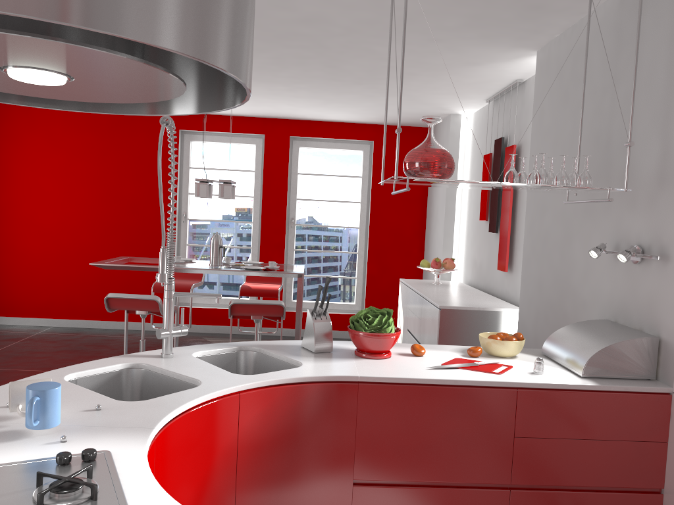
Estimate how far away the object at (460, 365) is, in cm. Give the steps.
Edges: (427, 368), (488, 362)
Physical span ≈ 24.9 cm
Span in the image = √((488 − 427)² + (368 − 362)²) = 61 px
Focal length ≈ 580 px
Depth = focal length × physical span / span in the image = 580 × 24.9 / 61 = 236.8 cm
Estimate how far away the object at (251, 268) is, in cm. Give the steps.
Edges: (240, 267), (264, 268)
Physical span ≈ 20.4 cm
Span in the image = √((264 − 240)² + (268 − 267)²) = 24 px
Depth = focal length × physical span / span in the image = 580 × 20.4 / 24 = 493.0 cm
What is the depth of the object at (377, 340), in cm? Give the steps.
Edges: (347, 330), (400, 332)
Physical span ≈ 22.7 cm
Span in the image = √((400 − 347)² + (332 − 330)²) = 53 px
Depth = focal length × physical span / span in the image = 580 × 22.7 / 53 = 248.4 cm
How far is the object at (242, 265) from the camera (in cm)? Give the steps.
Edges: (229, 265), (252, 265)
Physical span ≈ 20.0 cm
Span in the image = 252 − 229 = 23 px
Depth = focal length × physical span / span in the image = 580 × 20.0 / 23 = 504.3 cm
